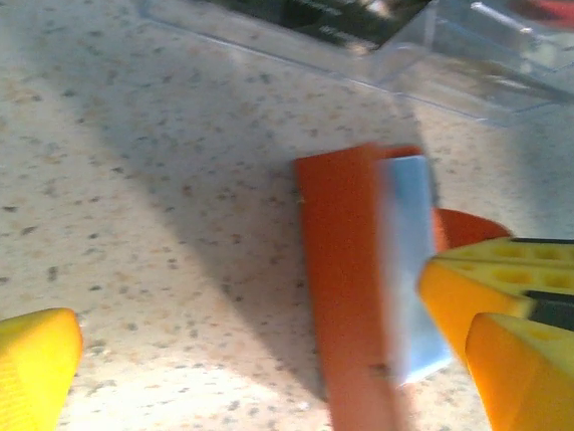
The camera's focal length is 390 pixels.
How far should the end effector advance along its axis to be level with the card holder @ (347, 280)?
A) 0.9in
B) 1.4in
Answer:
B
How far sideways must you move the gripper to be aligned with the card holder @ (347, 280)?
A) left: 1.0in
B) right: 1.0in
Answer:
B
